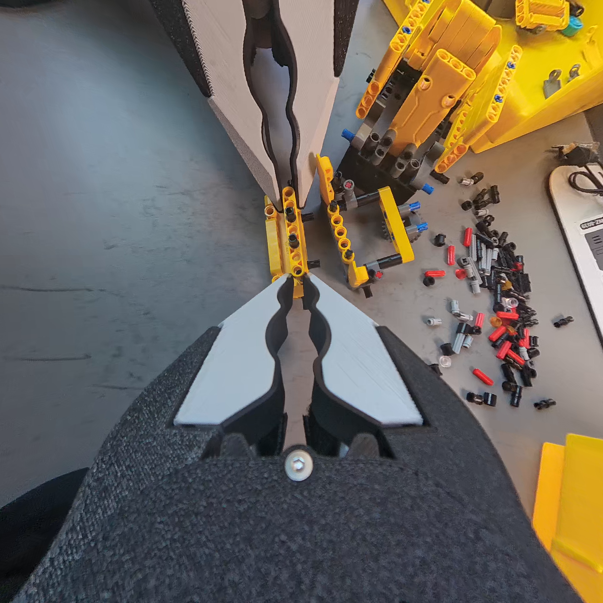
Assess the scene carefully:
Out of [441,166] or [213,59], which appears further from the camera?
[441,166]

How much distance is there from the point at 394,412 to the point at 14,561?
0.161 meters

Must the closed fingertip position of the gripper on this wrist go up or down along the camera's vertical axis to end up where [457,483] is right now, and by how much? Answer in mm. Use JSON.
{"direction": "down", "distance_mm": 52}

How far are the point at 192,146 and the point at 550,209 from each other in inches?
12.71

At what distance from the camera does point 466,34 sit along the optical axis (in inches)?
6.40

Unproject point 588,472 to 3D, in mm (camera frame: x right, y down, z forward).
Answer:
(169, 100, 149)

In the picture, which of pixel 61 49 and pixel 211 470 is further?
pixel 61 49

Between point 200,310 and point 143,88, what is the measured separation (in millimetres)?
159

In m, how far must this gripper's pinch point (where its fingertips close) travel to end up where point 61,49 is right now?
0.217

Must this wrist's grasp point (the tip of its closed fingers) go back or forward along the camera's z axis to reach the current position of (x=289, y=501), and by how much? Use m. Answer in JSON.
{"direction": "back", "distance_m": 0.106}

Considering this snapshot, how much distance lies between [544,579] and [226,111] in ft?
0.581

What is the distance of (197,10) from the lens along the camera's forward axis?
0.342 feet

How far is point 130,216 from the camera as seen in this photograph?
15.5cm

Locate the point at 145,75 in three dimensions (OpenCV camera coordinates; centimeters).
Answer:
(-10.8, -15.6, 17.5)

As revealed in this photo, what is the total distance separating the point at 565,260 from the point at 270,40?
30.1cm

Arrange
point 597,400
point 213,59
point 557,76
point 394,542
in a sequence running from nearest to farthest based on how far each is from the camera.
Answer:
point 394,542 → point 213,59 → point 597,400 → point 557,76

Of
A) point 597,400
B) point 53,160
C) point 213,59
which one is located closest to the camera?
point 213,59

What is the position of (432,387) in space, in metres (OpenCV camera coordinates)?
(0.038, 0.025, 0.072)

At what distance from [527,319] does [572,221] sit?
123mm

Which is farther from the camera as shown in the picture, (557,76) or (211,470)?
(557,76)

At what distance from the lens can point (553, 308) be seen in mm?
220

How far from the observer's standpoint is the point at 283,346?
0.162 m

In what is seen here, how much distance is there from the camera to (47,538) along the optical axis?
105mm

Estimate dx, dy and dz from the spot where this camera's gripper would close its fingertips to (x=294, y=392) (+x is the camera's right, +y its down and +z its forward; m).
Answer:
(-0.004, 0.071, 0.006)

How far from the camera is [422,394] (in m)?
0.070

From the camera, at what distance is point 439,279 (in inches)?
7.84

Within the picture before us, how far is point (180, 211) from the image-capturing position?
163 millimetres
